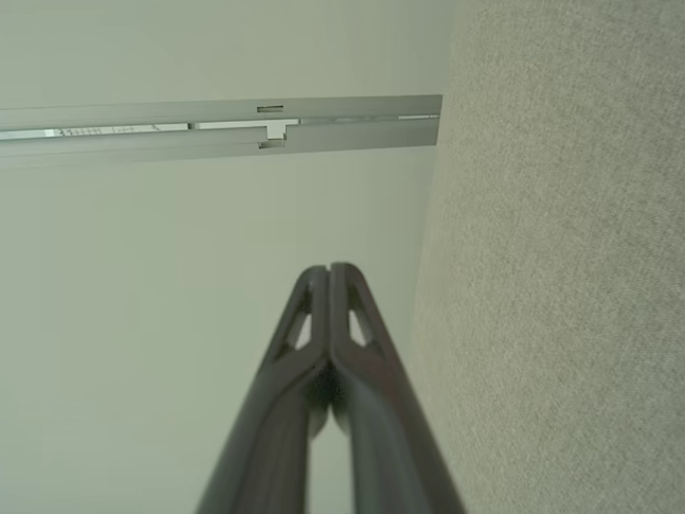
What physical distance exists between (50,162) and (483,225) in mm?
555

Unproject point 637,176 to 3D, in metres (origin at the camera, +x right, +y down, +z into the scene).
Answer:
(0.105, -0.029, 0.189)

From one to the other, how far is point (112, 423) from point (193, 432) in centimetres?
13.9

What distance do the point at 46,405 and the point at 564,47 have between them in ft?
3.04

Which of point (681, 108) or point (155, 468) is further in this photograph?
point (155, 468)

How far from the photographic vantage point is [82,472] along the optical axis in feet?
3.11

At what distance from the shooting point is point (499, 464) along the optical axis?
0.32m

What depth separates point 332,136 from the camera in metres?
0.65

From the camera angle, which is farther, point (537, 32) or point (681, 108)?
point (537, 32)

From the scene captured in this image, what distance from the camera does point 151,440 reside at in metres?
0.92

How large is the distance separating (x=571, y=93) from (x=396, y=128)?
1.481 ft

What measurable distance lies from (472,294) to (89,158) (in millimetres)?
513

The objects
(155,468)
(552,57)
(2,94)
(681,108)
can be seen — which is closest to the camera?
(681,108)

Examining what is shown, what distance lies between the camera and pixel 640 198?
0.19 meters

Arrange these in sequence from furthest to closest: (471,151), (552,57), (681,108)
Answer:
(471,151), (552,57), (681,108)

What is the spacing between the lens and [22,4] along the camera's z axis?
52.6 centimetres

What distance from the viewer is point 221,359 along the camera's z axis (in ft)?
2.75

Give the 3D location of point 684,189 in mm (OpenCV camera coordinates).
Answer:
(109, -22, 171)

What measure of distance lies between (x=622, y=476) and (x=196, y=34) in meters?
0.56

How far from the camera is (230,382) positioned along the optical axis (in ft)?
2.86

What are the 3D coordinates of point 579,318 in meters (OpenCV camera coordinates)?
(0.101, 0.026, 0.229)

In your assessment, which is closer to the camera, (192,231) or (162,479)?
(192,231)

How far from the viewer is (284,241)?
0.73 meters
